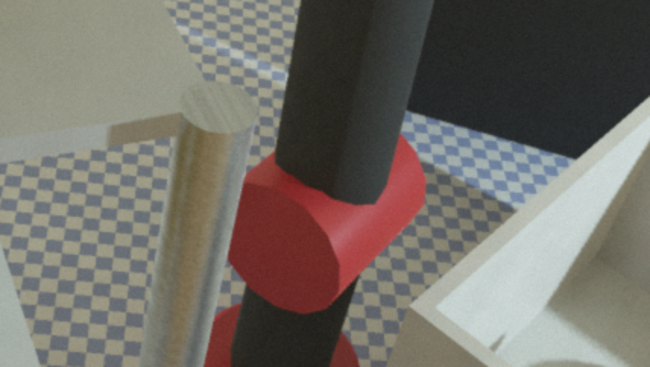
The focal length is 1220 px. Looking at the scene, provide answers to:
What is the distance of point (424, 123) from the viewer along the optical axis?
38.83 inches

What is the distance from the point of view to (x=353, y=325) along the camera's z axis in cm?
82.2

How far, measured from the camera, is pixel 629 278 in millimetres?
898

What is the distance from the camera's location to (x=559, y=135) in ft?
3.185

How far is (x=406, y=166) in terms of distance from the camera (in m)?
0.645

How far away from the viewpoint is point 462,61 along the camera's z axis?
929 mm
